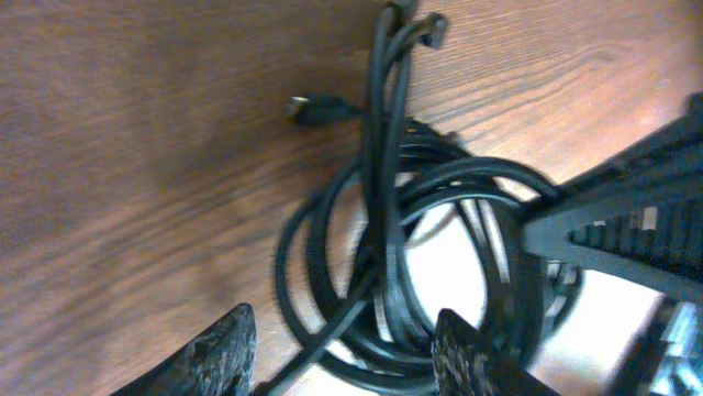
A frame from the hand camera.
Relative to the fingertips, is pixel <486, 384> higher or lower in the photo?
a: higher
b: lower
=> b
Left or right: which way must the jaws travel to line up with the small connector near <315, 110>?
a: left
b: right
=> a
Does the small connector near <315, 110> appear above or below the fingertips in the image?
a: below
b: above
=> b
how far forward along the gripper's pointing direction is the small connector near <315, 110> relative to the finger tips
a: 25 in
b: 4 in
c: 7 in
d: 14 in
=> b
